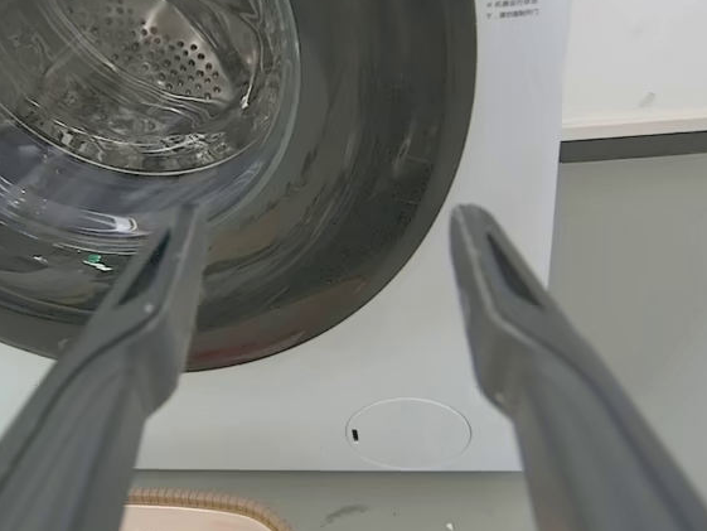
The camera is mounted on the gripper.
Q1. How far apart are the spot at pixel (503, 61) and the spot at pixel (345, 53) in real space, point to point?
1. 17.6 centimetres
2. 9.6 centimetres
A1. 2. 9.6 centimetres

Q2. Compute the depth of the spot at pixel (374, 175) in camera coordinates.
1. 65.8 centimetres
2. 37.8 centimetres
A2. 2. 37.8 centimetres

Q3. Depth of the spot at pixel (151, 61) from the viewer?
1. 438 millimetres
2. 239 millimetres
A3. 1. 438 millimetres

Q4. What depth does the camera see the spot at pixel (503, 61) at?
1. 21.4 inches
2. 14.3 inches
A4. 2. 14.3 inches

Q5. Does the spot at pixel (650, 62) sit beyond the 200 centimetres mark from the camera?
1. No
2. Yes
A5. 1. No

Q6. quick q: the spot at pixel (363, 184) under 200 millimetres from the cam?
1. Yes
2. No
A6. 2. No

